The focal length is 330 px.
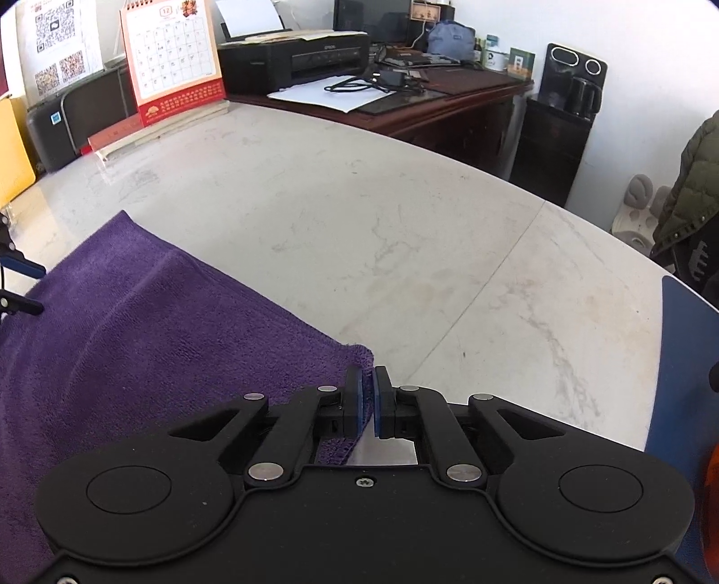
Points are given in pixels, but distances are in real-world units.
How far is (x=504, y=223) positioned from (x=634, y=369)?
170mm

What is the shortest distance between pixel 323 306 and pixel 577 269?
209mm

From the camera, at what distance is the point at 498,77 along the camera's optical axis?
1044 millimetres

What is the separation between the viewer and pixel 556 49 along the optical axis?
3.386 ft

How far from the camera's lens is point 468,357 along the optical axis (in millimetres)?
188

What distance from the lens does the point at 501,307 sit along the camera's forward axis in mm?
214

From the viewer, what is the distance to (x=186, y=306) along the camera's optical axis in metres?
0.20

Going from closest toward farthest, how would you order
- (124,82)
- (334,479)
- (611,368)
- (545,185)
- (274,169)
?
(334,479)
(611,368)
(274,169)
(124,82)
(545,185)

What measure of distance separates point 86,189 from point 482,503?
577mm

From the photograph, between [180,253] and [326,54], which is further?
[326,54]

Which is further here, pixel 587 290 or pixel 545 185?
pixel 545 185

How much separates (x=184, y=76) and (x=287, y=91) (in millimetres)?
270

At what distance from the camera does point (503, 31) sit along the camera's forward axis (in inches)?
46.65

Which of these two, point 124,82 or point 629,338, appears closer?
point 629,338

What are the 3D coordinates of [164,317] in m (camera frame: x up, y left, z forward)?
(-0.015, 0.134, 0.197)

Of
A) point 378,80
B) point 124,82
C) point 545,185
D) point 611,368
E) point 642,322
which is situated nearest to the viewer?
point 611,368

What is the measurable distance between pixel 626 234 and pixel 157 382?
5.947 feet

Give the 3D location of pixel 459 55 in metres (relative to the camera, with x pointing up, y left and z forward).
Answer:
(1.107, -0.440, 1.220)

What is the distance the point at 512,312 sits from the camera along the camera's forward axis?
0.21 m

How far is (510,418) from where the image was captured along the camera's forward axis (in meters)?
0.08

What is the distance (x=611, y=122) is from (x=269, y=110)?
1.52 metres

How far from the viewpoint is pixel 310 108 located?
58.4cm

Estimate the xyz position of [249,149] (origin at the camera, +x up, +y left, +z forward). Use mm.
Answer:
(190, 150, 392)
